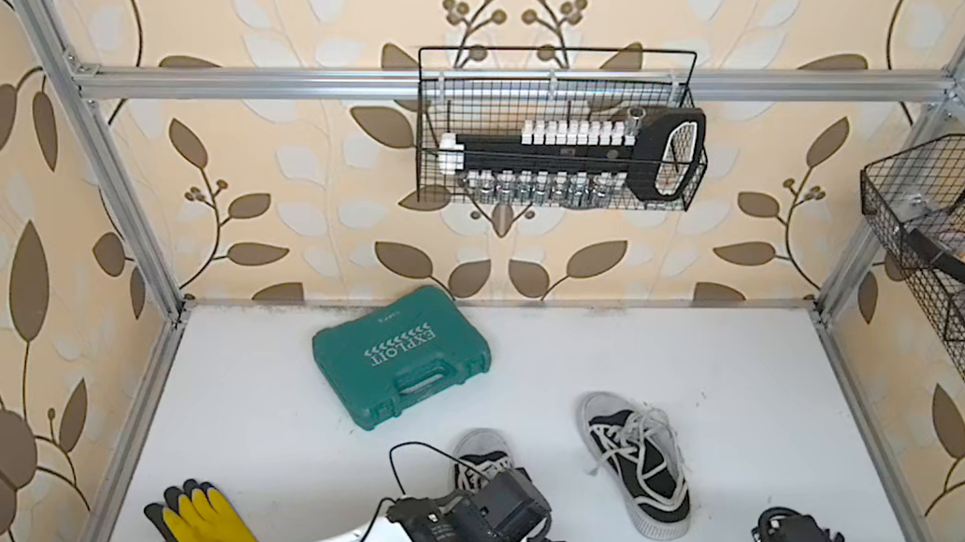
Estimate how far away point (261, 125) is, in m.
0.997
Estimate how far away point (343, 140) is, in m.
1.018
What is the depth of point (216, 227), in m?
1.140
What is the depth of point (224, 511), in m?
0.966
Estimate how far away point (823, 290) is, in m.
1.240
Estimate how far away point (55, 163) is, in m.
0.934
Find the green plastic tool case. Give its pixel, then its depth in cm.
(392, 356), 108.9 cm
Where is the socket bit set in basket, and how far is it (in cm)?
(658, 152), 85.3 cm
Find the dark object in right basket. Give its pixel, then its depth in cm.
(915, 246), 78.3 cm
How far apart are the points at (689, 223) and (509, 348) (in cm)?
36.1
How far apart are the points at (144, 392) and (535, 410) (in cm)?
66.3
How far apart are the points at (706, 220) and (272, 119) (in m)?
0.701
